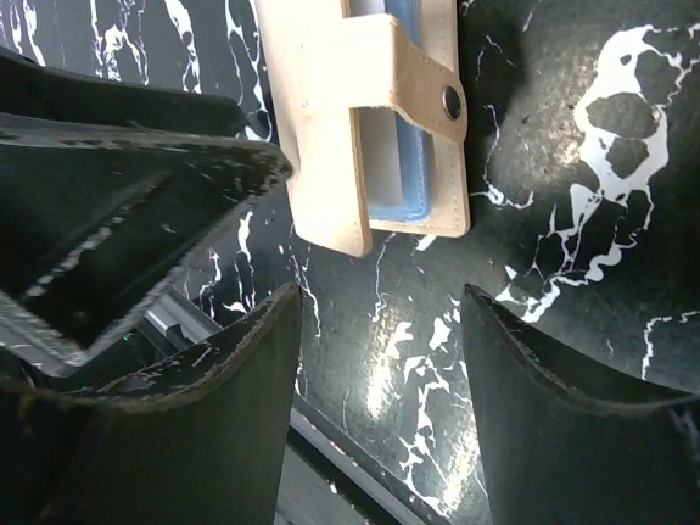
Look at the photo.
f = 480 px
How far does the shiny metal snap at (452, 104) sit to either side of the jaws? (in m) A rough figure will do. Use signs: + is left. -0.02
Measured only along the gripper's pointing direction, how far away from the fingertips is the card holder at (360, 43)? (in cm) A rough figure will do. 3
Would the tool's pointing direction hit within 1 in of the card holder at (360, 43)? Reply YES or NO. NO
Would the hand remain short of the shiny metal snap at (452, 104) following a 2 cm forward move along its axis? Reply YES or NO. YES
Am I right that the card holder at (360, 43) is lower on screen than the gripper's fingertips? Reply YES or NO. NO
